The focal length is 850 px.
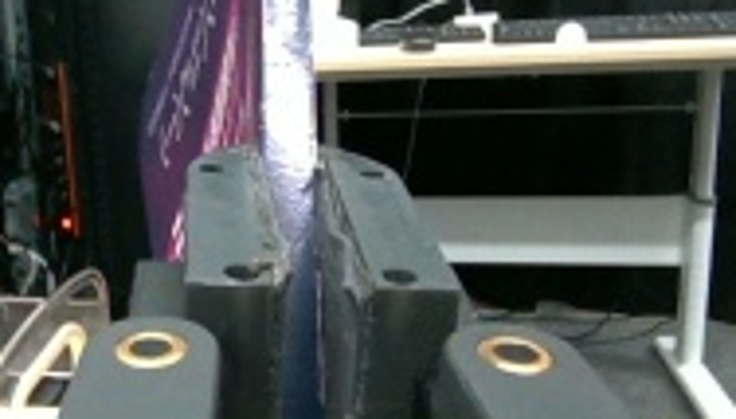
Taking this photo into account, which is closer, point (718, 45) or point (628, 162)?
point (718, 45)

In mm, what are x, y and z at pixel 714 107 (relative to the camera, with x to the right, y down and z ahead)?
(651, -198, 1774)

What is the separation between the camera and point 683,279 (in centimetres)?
189.4

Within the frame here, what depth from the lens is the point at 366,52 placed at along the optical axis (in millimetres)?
1479

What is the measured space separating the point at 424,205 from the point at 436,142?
0.163 metres

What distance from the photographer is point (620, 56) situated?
4.620 ft

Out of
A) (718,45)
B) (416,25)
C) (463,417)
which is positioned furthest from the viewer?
(416,25)

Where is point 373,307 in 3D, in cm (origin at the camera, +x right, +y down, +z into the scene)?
(0.0, 0.9, 7.8)

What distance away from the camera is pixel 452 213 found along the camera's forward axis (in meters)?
1.910

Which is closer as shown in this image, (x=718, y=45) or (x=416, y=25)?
(x=718, y=45)

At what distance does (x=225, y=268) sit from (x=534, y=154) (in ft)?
6.268

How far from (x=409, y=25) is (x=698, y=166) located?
639 millimetres

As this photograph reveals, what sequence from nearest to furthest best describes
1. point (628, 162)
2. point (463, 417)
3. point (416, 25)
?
point (463, 417) → point (416, 25) → point (628, 162)

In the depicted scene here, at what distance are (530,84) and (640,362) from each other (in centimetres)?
65.2

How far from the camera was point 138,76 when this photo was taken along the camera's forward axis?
1.842m

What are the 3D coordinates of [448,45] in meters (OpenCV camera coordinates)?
(0.133, -0.289, 1.536)

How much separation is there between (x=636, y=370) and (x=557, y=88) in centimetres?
62.6

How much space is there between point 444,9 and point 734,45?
2.102 feet

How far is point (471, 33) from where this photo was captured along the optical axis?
62.88 inches

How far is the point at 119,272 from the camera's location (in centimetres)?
208.4

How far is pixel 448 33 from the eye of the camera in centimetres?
160.4

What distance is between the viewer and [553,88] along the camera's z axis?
1.904 metres
